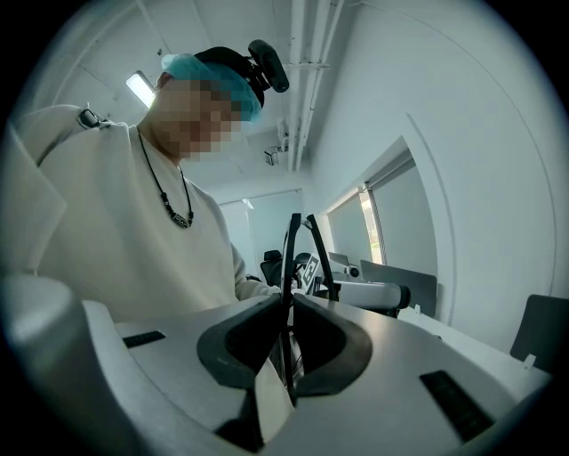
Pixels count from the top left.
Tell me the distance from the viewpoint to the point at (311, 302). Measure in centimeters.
Looks like 8.9cm.

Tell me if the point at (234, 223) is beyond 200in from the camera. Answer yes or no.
No

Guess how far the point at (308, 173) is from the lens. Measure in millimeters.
2713mm, roughly.

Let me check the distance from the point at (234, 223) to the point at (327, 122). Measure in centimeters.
Best guess: 245.5cm.

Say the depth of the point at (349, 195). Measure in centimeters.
About 160.8cm.

